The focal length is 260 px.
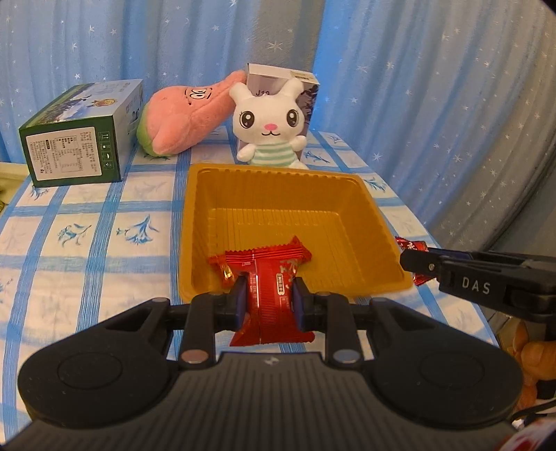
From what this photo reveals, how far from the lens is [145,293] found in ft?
0.90

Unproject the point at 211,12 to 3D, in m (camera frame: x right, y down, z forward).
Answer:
(-0.155, -0.540, 0.503)

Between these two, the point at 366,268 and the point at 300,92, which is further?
the point at 300,92

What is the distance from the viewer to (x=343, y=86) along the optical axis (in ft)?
2.13

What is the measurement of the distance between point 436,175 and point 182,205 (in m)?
0.91

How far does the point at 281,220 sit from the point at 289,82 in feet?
0.79

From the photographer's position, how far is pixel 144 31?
0.51 meters

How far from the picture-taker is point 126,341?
6.0 cm

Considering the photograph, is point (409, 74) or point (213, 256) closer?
point (213, 256)

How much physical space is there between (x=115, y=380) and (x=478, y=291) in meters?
0.16

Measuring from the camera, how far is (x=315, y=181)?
398 mm

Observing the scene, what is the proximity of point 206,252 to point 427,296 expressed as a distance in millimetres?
341

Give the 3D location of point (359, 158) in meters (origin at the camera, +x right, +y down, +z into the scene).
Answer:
(0.227, -0.156, 0.629)

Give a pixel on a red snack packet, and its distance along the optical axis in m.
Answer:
(275, 295), 0.140 m

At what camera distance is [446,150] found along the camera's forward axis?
76.1 centimetres

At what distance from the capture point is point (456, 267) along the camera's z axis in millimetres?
122

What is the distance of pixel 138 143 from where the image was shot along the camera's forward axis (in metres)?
0.50

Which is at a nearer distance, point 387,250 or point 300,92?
point 387,250
